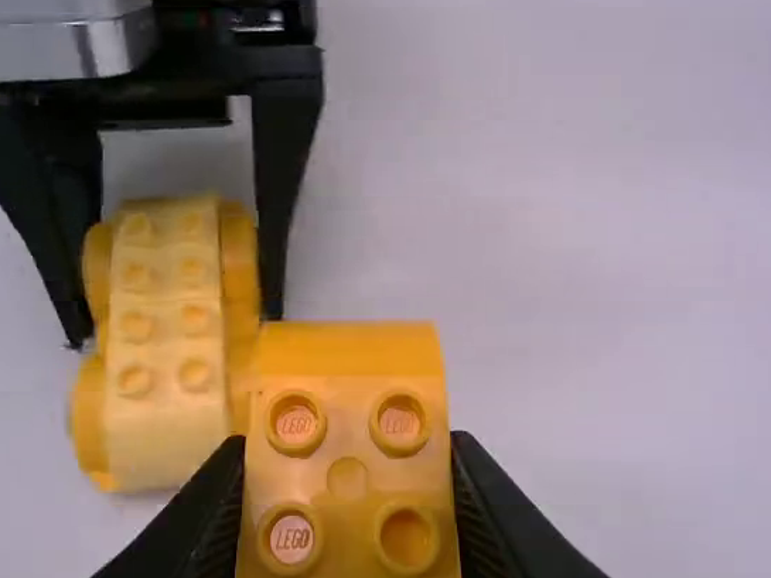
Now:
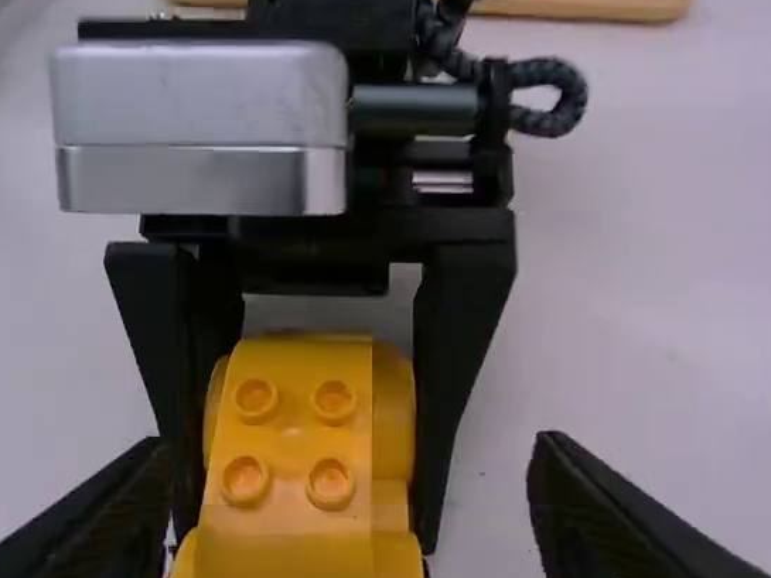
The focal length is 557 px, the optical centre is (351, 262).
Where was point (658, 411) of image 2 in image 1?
[468, 265]
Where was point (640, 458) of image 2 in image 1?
[448, 300]
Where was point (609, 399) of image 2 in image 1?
[432, 256]
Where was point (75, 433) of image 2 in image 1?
out of view
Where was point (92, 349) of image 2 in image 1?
out of view
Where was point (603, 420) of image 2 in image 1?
[425, 272]
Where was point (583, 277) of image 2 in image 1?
[426, 155]
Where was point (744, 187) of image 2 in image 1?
[575, 75]
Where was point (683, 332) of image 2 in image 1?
[500, 202]
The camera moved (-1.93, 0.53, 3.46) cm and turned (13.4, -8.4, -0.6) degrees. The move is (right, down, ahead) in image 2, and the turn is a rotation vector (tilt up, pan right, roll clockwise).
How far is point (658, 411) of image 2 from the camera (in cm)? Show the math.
Same point in image 1: (468, 265)
Lens distortion: small
With the camera's turn undone = (468, 265) rotated by (-13.4, 8.4, 0.6) degrees = (561, 403)
Parallax in x = 561 − 658 = -97 px
Pixels from centre = 561 − 351 = 210 px
Depth = (focal length × move right − pixels from centre × move ahead) ÷ parallax = (557 × (-1.93) − 210 × 3.46) ÷ (-97) = (-1075.01 − 726.6) ÷ (-97) = -1801.61 ÷ (-97) = 18.6 cm
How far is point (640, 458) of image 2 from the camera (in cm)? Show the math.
Same point in image 1: (448, 300)
Lens distortion: small
With the camera's turn undone = (448, 300) rotated by (-13.4, 8.4, 0.6) degrees = (541, 442)
Parallax in x = 541 − 640 = -99 px
Pixels from centre = 541 − 351 = 190 px
Depth = (focal length × move right − pixels from centre × move ahead) ÷ parallax = (557 × (-1.93) − 190 × 3.46) ÷ (-99) = (-1075.01 − 657.4) ÷ (-99) = -1732.41 ÷ (-99) = 17.5 cm
